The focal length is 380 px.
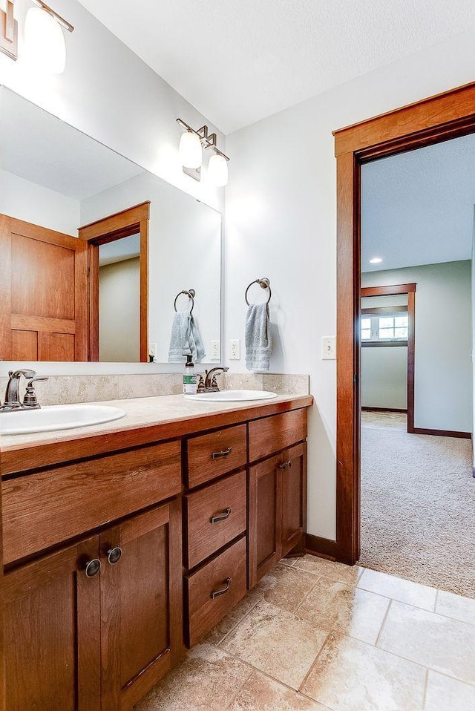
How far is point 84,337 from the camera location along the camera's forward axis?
5.08ft

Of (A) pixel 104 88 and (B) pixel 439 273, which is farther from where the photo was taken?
(B) pixel 439 273

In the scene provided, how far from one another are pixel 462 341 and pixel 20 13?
5.37 meters

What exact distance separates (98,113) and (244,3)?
729 millimetres

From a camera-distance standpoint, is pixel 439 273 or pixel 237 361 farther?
pixel 439 273

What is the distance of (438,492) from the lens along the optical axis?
2.86 meters

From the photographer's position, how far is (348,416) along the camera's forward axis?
1.83m

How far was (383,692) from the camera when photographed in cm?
112

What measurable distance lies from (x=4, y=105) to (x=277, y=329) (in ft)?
4.86

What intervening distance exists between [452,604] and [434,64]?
230 cm

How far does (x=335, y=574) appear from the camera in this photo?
1749 millimetres

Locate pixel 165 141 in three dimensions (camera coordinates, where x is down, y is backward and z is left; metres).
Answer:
(-1.09, -1.91, 0.36)

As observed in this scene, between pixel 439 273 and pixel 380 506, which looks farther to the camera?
pixel 439 273

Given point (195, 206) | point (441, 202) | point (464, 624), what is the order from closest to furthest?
1. point (464, 624)
2. point (195, 206)
3. point (441, 202)

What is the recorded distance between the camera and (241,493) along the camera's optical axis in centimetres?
141

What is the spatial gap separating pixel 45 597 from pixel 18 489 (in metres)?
0.25

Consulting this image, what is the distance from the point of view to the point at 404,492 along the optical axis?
112 inches

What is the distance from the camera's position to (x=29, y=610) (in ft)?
2.49

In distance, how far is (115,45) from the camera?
5.40 feet

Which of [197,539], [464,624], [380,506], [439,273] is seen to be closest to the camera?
[197,539]

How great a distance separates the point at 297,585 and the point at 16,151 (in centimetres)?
204

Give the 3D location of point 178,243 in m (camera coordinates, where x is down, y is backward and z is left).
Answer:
(-0.61, -2.04, 0.32)

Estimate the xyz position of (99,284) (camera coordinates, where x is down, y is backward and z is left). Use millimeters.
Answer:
(-303, -1610, 589)
